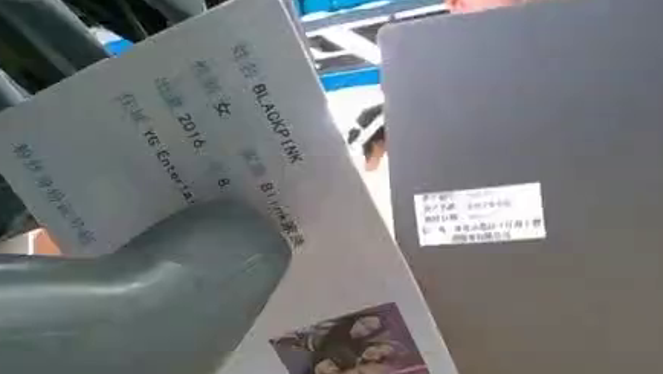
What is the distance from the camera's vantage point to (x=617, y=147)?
1.239ft

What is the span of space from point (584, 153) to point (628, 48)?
0.059m

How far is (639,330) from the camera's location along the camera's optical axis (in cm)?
37.9

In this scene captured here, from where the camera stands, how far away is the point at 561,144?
1.267 ft

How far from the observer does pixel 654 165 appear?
14.69 inches

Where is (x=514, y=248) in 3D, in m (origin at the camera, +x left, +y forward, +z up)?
(-0.104, 0.397, -0.036)

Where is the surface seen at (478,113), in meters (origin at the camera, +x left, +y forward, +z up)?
(-0.083, 0.398, 0.042)

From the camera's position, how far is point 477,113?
1.308 feet

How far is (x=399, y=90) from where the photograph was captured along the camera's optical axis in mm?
412

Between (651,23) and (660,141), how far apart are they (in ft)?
0.201

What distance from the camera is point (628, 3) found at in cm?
37.0

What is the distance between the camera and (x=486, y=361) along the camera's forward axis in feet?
1.327

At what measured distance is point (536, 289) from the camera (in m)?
0.395

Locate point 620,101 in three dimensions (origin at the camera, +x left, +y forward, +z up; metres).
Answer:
(-0.153, 0.376, 0.045)
